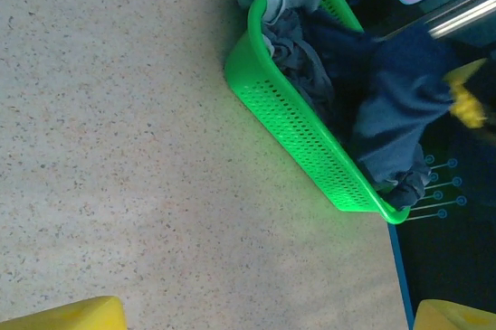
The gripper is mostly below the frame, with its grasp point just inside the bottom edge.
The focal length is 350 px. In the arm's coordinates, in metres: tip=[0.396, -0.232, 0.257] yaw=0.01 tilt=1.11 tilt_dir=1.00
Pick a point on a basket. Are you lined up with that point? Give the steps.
Basket: at (255, 79)
Spot straight below the gripper: (22, 318)
Error right in the picture ≈ 0.159 m
Error up in the picture ≈ 0.260 m
Picture right, in the arm's axes = (cos(yaw), sin(yaw)) = (cos(0.01), sin(0.01)) = (1.000, 0.010)
Picture up, in the arm's axes = (-sin(yaw), cos(yaw)) = (-0.010, 1.000)
Move = error right × picture right + error up × picture up = 0.159 × (1.000, 0.010) + 0.260 × (-0.010, 1.000) = (0.156, 0.262) m
New position = tip + move = (0.396, -0.232) + (0.156, 0.262) = (0.552, 0.030) m
Length of the move = √(0.156² + 0.262²) = 0.305 m
Lined up (within 0.02 m)? 0.305 ≥ 0.02, so no
